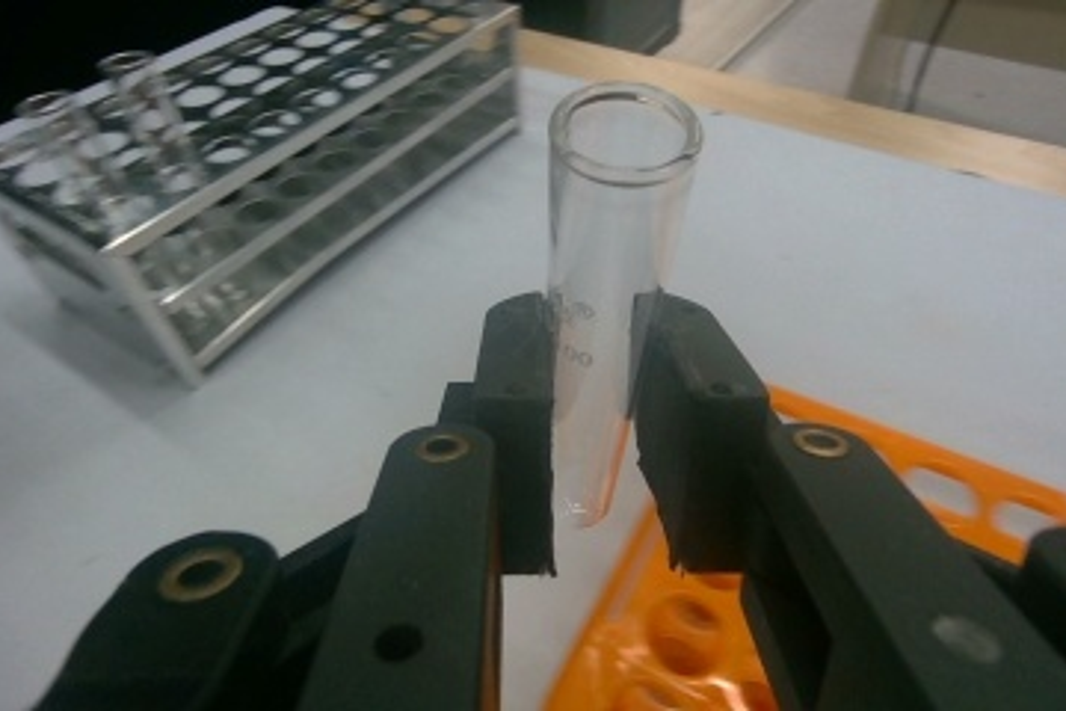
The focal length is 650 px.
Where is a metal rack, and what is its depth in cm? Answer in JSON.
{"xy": [353, 99], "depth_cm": 27.6}
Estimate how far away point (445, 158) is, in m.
0.348
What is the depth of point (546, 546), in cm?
8.3
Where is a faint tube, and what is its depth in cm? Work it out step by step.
Pixel: (152, 117)
Edge pixels: (132, 132), (177, 109)
Apparent span = √((177 − 132)² + (132 − 109)²) = 51 px
Actual span ≈ 1.7 cm
Distance from the camera = focal length × actual span / apparent span = 650 × 1.7 / 51 = 21.7 cm
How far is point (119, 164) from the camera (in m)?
0.241
